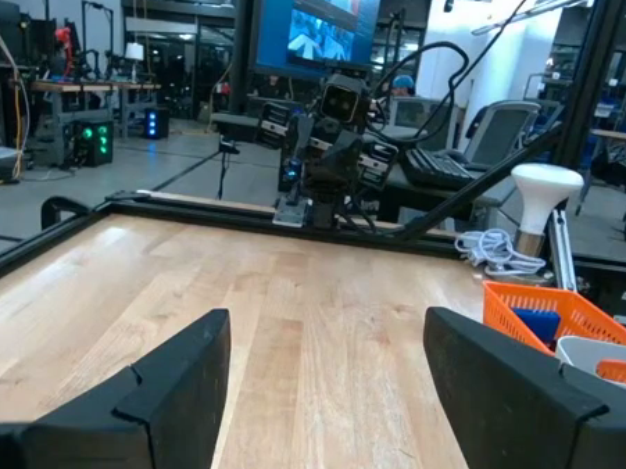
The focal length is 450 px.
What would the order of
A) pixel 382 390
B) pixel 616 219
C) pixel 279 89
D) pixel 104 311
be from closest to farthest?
pixel 382 390 → pixel 104 311 → pixel 279 89 → pixel 616 219

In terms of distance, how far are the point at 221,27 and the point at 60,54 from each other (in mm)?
1842

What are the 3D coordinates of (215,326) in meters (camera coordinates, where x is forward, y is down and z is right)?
(0.092, 0.019, -0.020)

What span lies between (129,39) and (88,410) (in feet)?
19.183

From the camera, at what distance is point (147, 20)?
5.021 meters

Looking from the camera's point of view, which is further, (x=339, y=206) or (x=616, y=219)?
(x=616, y=219)

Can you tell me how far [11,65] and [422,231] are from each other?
3920 millimetres

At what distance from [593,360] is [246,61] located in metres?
1.017

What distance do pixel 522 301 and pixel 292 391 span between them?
0.993 feet

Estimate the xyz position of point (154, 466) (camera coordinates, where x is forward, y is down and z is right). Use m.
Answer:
(0.059, 0.032, -0.022)

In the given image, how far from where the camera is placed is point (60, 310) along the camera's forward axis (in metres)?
0.443

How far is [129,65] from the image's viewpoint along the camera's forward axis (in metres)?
4.936

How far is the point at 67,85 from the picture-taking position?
394.1 centimetres

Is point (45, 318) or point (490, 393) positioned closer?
point (490, 393)

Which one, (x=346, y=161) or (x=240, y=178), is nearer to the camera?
(x=346, y=161)

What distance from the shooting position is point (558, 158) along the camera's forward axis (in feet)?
2.348

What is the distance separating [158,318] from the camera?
17.98 inches

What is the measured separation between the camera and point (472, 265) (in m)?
0.737

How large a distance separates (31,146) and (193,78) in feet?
6.269

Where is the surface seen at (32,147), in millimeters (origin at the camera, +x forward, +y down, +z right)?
(4319, -870, -2807)

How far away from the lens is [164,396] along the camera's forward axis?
63mm

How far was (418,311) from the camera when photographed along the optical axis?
55.6cm

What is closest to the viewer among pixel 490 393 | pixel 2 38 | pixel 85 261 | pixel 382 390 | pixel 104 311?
pixel 490 393
